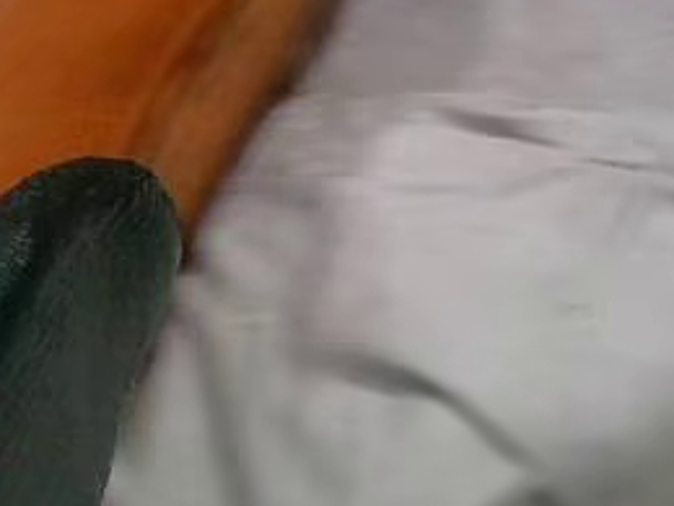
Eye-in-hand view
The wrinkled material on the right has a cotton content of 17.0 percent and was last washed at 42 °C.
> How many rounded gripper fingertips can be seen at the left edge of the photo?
There is one rounded fingertip visible.
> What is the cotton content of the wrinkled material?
Its cotton content is 17.0 percent.
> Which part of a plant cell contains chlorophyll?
The chloroplasts
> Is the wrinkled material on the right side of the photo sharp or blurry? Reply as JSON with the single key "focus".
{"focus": "blurry"}
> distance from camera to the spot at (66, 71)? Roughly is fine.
389 mm.
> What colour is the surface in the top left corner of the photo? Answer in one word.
Orange
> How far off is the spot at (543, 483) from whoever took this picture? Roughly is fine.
351 mm.
